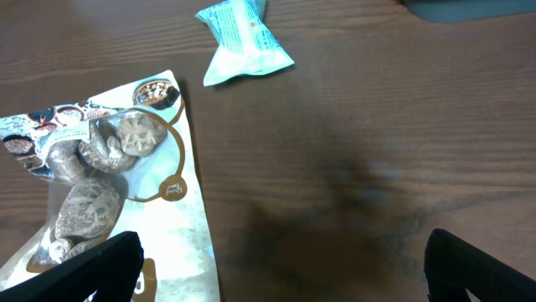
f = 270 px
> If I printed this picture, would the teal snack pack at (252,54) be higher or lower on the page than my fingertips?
higher
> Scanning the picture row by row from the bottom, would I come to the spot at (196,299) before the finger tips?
yes
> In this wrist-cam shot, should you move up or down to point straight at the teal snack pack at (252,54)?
up
